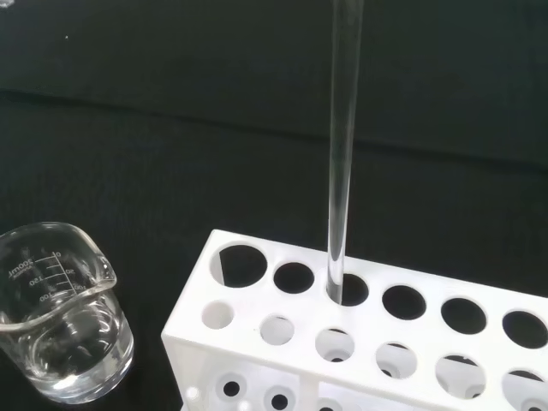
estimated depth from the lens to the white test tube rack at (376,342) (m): 0.25
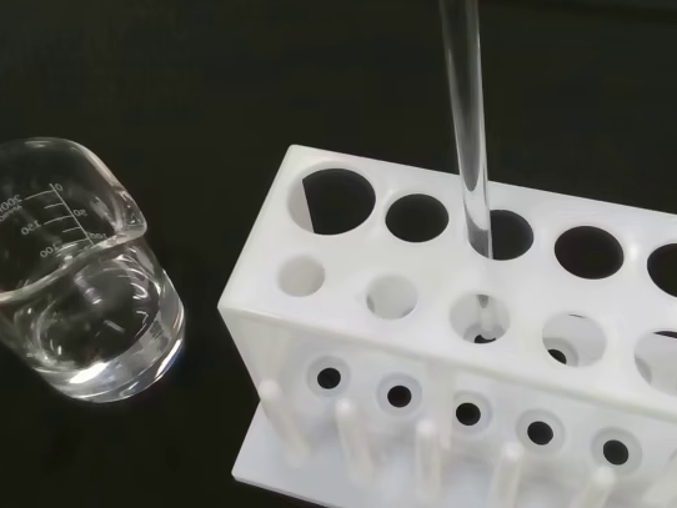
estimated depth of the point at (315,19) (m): 0.45
